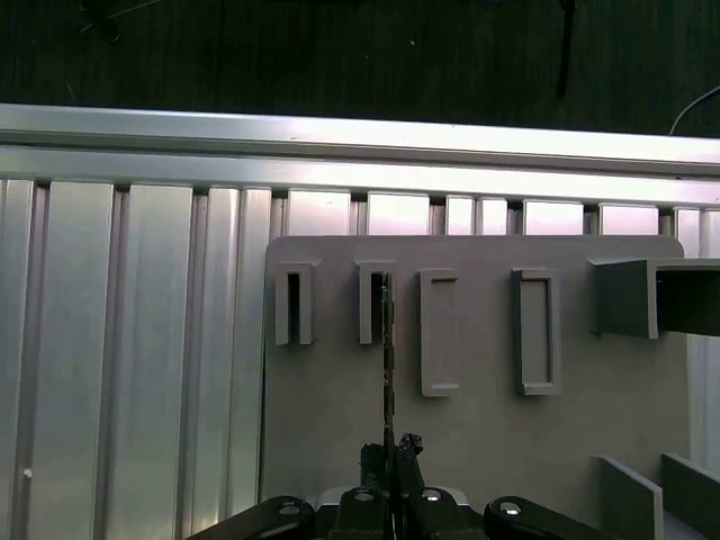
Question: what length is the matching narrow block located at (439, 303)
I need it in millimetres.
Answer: 58 mm

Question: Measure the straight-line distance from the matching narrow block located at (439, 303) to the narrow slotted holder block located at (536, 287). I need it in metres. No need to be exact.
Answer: 0.05 m

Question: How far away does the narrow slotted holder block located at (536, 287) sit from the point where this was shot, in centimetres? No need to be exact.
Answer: 21 cm

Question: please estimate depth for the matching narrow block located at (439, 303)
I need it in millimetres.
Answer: 207 mm

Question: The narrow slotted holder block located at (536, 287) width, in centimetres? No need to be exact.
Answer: 2 cm

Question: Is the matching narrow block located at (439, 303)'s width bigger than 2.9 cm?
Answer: nope

